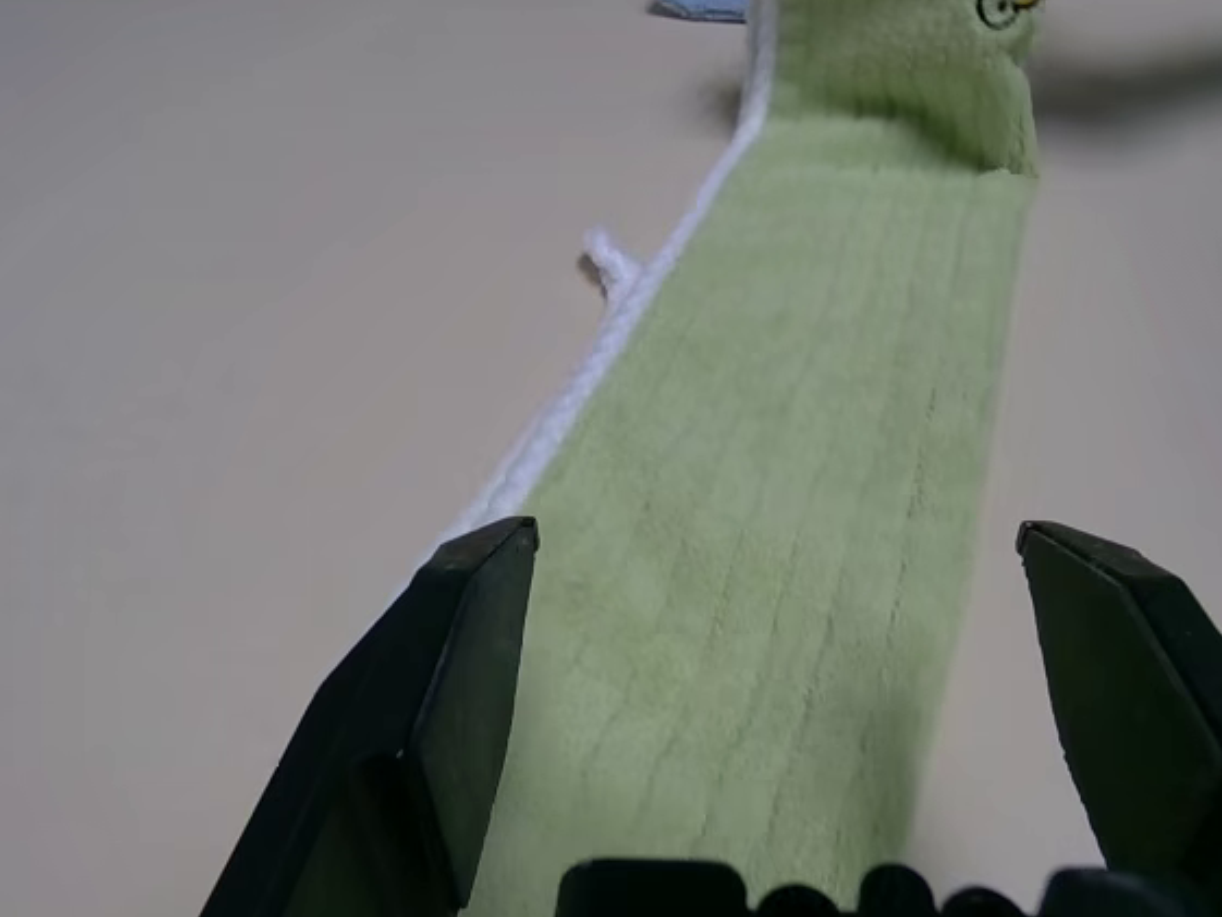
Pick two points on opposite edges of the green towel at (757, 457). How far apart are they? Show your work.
Actual size ≈ 13.1 cm
Opposite edges: (541, 422), (979, 494)
Size in the image = sqrt((979 - 541)^2 + (494 - 422)^2) = 444 px
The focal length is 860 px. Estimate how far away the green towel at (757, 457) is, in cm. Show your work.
Depth = focal length * actual size / size in the image = 860 * 13.1 / 444 = 25.4 cm
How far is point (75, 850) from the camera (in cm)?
18.5
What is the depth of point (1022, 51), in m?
0.335
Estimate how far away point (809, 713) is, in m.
0.195
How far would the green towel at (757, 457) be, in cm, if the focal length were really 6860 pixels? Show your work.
Depth = focal length * actual size / size in the image = 6860 * 13.1 / 444 = 202.4 cm
